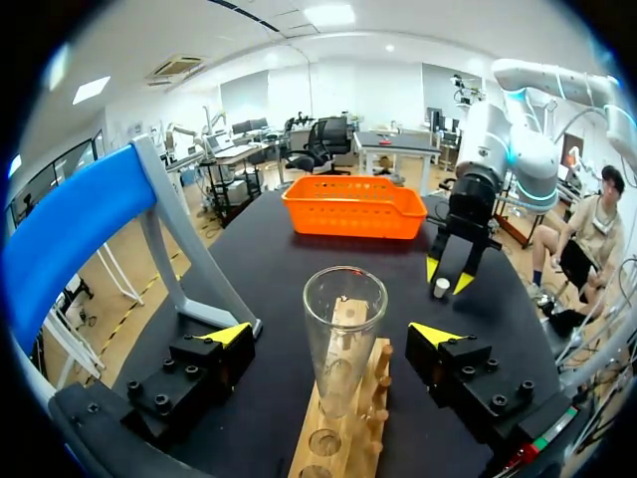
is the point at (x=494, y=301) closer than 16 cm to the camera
No

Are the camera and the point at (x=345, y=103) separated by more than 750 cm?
No

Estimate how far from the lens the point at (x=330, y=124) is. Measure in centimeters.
Approximately 285.4 cm

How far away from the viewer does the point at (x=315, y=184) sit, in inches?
Approximately 20.4 in

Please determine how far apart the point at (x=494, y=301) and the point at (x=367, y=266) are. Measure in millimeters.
Approximately 241 mm

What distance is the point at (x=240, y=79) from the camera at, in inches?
Approximately 154.3 in

